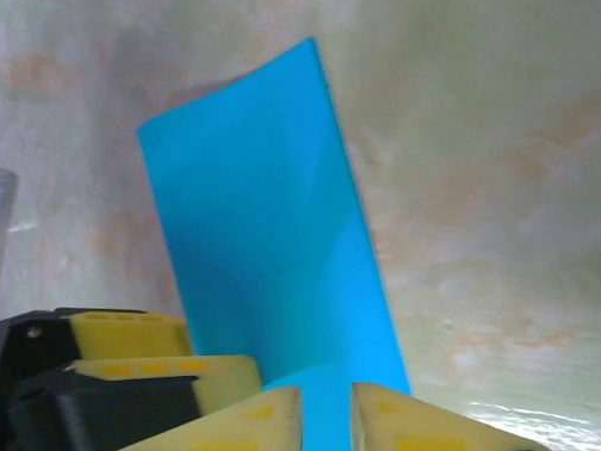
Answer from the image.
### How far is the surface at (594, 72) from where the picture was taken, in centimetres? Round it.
9 centimetres

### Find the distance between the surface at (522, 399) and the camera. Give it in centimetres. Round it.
12 centimetres

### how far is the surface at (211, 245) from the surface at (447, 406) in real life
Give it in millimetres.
109 millimetres

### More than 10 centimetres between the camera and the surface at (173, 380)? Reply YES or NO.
YES

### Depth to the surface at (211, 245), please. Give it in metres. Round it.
0.19 metres

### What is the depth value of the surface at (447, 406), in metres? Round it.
0.13 metres

